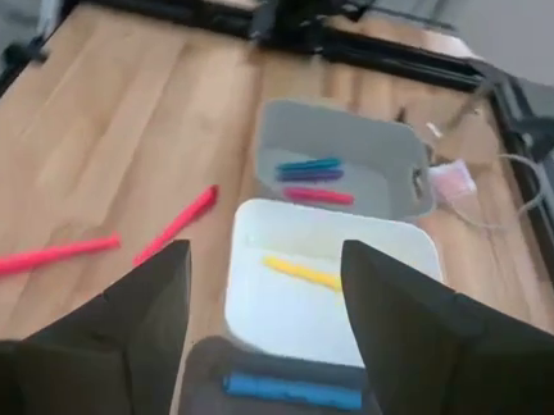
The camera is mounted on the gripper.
Turn the image a quarter turn anticlockwise: which of the pink marker @ 307,195 or the red-pink marker @ 22,261 is then nearer the right-hand edge? Format: JSON Answer: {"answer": "the red-pink marker"}
If a laser pointer's dot moved from the yellow marker @ 327,279 to the red-pink marker @ 22,261 on a screen displaying this picture, would it travel left or right? Format: JSON Answer: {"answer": "left"}
After rotating this photo by 180 degrees, is the yellow marker @ 327,279 to the right or left of the red-pink marker @ 22,261? Format: JSON Answer: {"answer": "left"}
